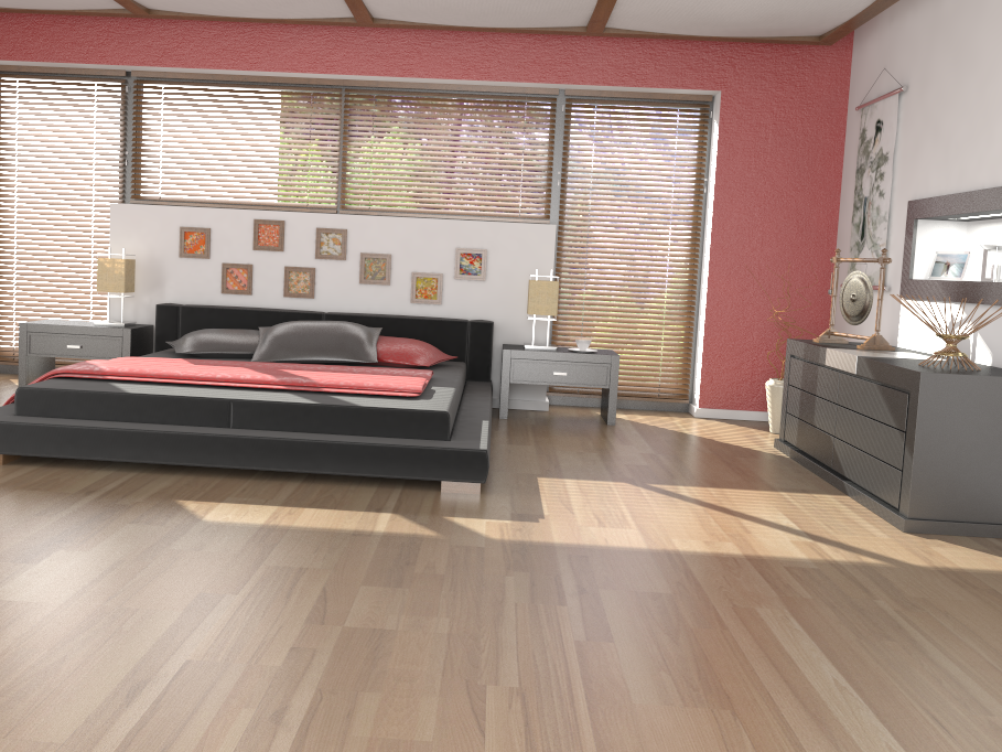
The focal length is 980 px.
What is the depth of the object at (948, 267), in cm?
492.1
